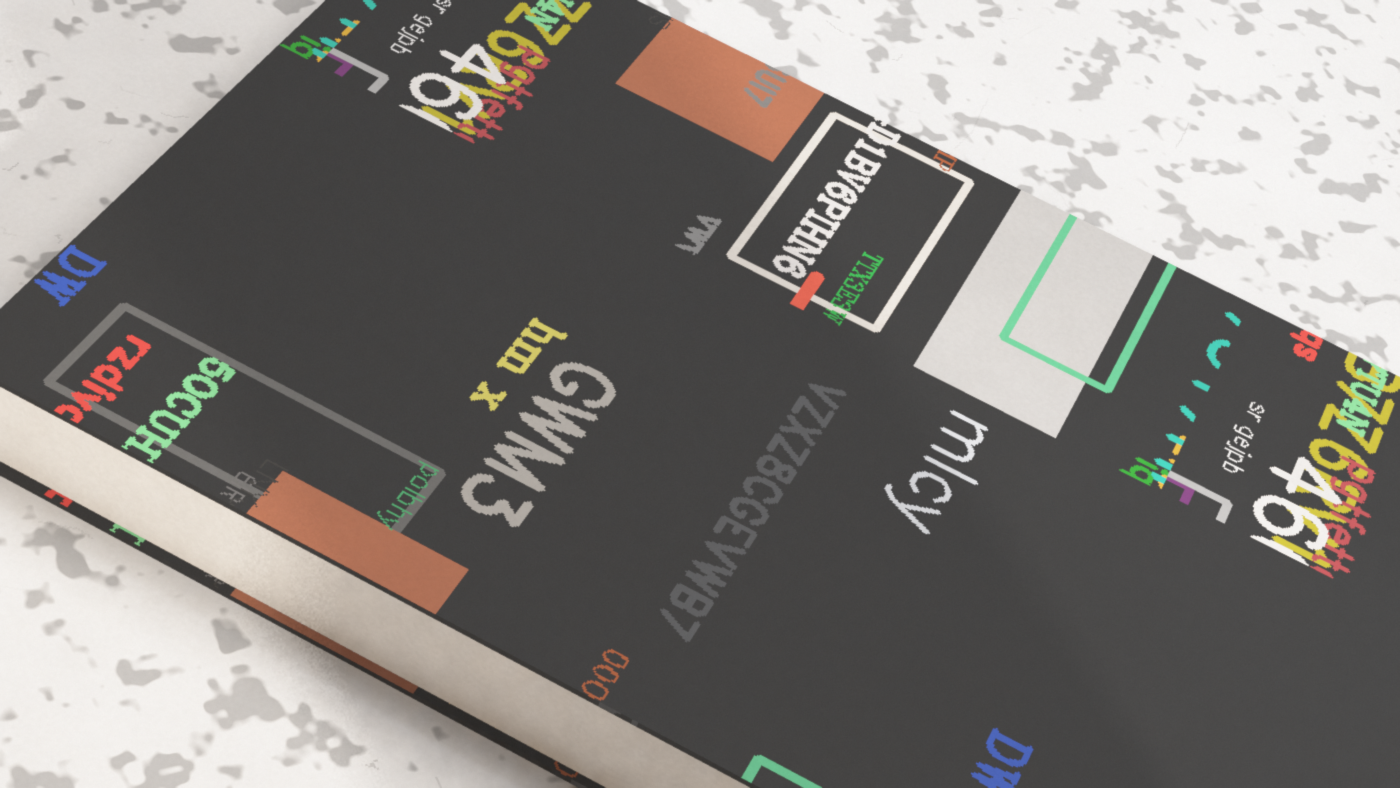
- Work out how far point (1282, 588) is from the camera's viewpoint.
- about 40.0 centimetres
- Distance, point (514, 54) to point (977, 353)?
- about 9.0 centimetres
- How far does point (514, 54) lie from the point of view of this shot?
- about 44.1 centimetres
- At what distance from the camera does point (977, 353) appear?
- about 41.9 centimetres
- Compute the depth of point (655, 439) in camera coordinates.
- about 38.9 centimetres
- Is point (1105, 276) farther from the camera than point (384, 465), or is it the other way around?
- point (1105, 276)
